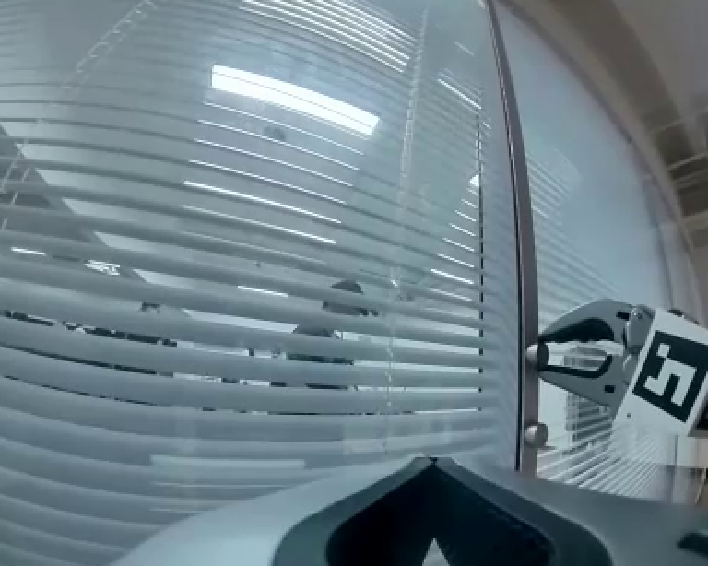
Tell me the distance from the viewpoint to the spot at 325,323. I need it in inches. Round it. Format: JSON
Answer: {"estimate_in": 9}
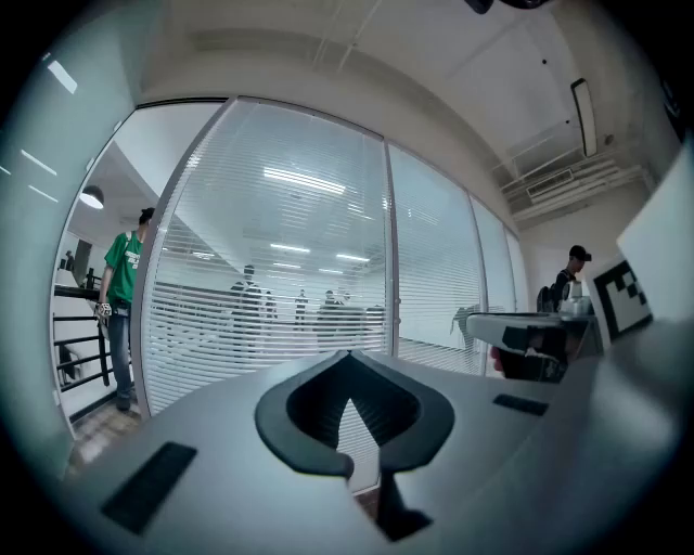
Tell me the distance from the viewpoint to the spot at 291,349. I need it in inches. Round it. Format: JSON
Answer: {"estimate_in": 22}
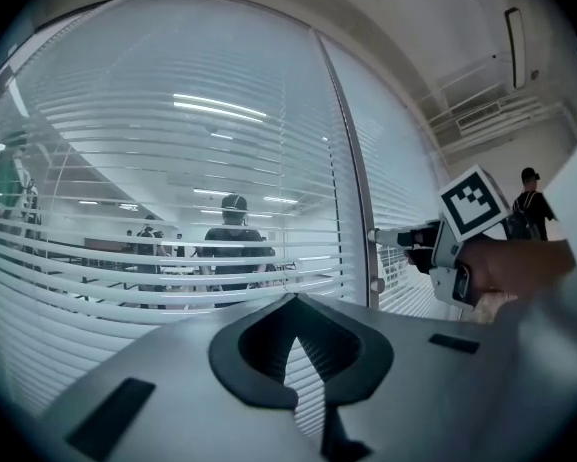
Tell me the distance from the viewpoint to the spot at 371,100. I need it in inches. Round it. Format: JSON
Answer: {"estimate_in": 17}
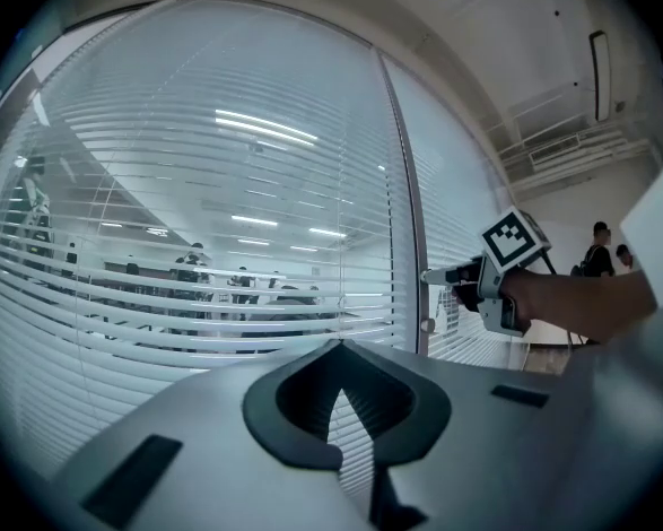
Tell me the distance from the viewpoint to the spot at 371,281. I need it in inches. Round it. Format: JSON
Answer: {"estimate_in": 11}
